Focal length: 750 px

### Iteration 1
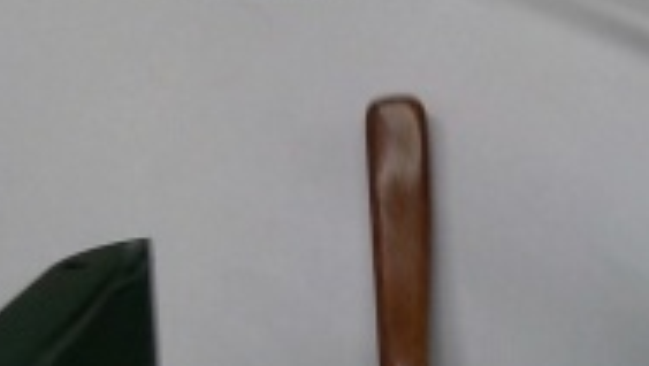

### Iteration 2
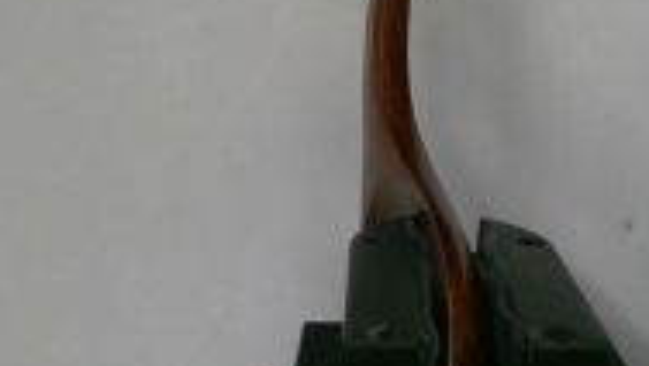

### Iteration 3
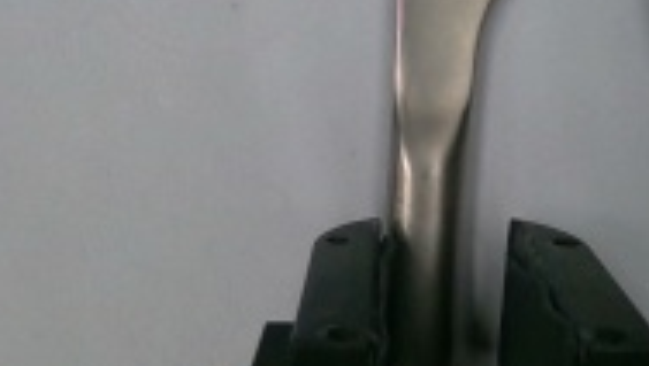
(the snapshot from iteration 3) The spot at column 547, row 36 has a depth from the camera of 11.0 centimetres.

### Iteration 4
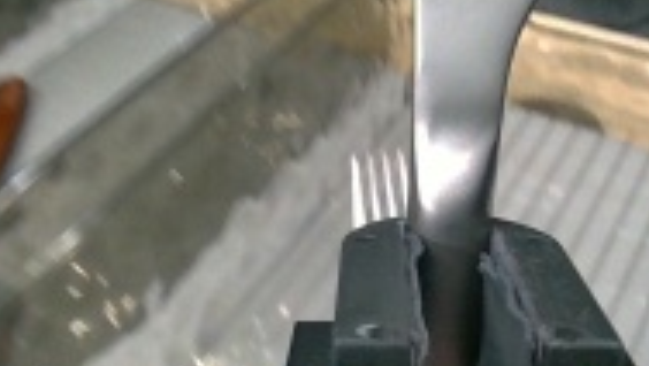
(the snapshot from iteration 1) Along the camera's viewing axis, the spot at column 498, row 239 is 16.8 centimetres out.
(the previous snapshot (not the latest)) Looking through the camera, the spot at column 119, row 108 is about 11.6 centimetres away.
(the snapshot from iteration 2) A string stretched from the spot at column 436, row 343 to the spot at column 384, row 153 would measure 4.0 centimetres.
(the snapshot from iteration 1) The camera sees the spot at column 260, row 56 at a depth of 22.4 centimetres.
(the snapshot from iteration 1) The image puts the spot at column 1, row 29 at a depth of 25.7 centimetres.
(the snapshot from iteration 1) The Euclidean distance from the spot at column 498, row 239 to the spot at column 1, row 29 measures 18.2 centimetres.
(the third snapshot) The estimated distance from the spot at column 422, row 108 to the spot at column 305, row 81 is 1.8 centimetres.
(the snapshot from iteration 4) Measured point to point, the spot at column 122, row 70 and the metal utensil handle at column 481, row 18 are 29.9 centimetres apart.
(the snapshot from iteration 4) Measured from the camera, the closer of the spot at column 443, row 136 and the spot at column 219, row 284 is the spot at column 443, row 136.
